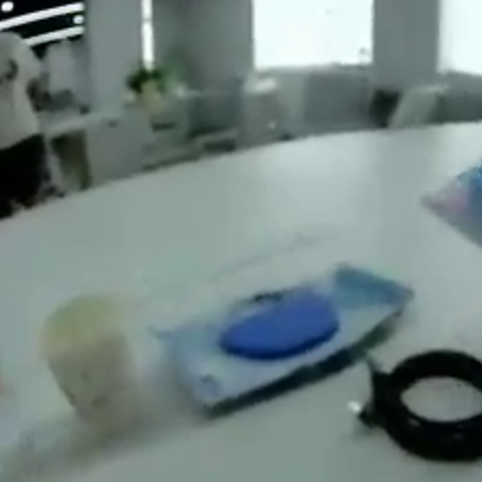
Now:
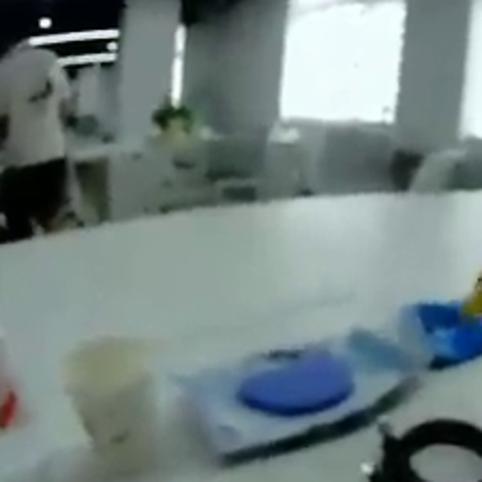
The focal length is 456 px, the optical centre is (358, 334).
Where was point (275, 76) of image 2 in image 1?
[246, 28]
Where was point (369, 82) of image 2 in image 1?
[343, 25]
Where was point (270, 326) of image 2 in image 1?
[251, 271]
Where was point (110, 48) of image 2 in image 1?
[76, 21]
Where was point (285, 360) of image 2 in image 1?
[269, 304]
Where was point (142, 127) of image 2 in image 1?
[116, 94]
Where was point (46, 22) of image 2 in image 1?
[8, 6]
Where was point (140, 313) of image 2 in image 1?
[119, 274]
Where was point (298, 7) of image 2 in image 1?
out of view
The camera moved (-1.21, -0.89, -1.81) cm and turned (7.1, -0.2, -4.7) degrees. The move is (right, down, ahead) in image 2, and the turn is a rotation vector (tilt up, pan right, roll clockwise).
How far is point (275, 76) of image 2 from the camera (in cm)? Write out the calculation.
Match in image 1: (246, 28)
Lens distortion: too large to triangulate
Depth ≈ 399.6 cm
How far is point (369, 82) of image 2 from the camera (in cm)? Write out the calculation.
Match in image 1: (343, 25)
Lens distortion: too large to triangulate
Depth ≈ 316.2 cm
